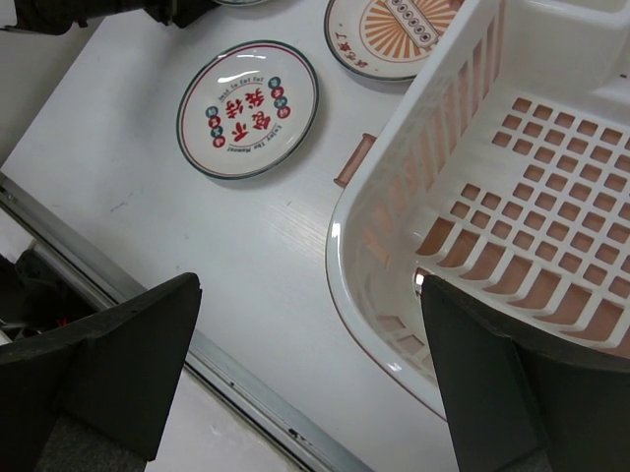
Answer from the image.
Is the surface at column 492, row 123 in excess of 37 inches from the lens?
No.
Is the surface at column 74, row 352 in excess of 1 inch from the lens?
Yes.
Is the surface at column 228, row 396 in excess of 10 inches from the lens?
Yes.
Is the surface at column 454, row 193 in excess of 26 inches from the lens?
No.
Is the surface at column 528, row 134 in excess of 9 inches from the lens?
Yes.
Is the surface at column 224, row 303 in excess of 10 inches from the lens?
Yes.
